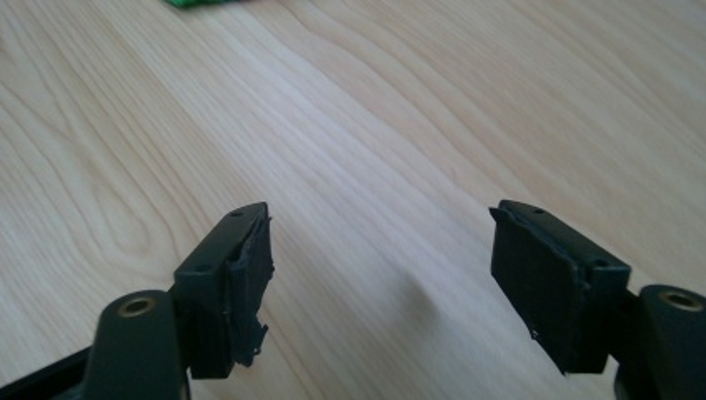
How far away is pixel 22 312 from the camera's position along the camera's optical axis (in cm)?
10.7

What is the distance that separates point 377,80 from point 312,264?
0.09m

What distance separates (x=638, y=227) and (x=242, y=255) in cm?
16.7

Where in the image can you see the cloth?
(190, 0)

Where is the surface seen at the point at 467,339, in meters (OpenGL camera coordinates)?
(0.040, -0.049, -0.125)

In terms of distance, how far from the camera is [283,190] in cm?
13.7

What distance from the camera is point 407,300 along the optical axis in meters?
0.13

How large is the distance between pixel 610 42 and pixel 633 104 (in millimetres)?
44

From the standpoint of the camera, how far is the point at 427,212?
0.14 m

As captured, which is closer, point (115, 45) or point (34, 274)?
point (34, 274)

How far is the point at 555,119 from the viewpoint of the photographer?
0.17 metres

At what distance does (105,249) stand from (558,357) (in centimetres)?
13.2

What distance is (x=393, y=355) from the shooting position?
0.12 meters

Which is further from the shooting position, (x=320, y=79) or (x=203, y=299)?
(x=320, y=79)

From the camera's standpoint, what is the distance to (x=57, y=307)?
0.11 meters

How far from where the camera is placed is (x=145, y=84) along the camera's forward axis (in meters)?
0.15

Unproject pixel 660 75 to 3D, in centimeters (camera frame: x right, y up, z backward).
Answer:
(16.8, 6.8, -19.7)

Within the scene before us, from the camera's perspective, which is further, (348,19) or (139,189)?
(348,19)
